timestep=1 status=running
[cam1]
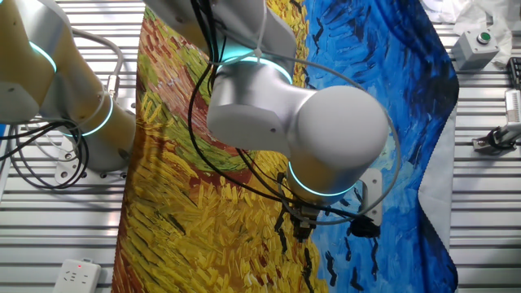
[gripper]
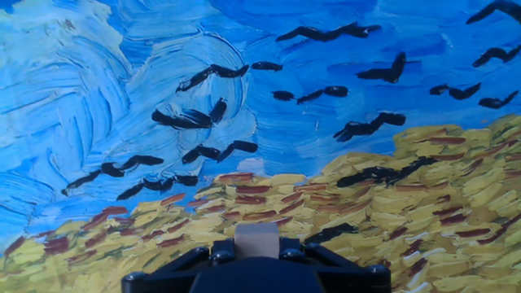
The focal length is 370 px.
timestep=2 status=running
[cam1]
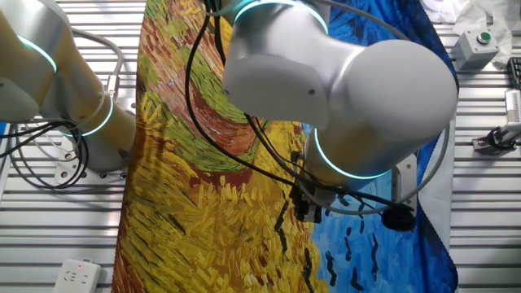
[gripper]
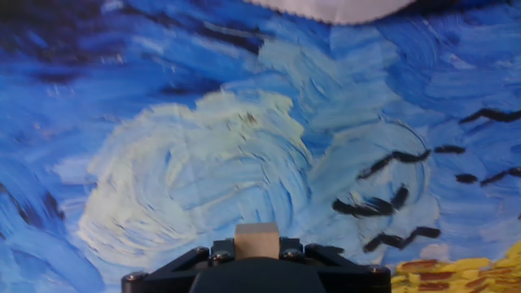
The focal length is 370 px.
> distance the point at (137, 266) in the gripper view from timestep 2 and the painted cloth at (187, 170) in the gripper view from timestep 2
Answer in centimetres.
Roughly 10.1 cm.
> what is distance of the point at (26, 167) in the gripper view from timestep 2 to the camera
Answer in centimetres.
Roughly 33.6 cm.
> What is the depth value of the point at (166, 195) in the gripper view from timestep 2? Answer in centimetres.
Roughly 34.0 cm.
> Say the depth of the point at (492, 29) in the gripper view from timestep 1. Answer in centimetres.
Roughly 34.8 cm.
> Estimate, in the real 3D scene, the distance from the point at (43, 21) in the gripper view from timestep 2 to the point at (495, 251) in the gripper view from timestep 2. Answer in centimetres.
Roughly 46.3 cm.
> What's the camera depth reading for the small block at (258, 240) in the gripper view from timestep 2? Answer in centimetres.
Roughly 14.3 cm.
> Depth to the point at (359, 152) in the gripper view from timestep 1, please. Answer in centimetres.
Roughly 35.7 cm.
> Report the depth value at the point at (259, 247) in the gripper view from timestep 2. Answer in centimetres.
Roughly 14.2 cm.
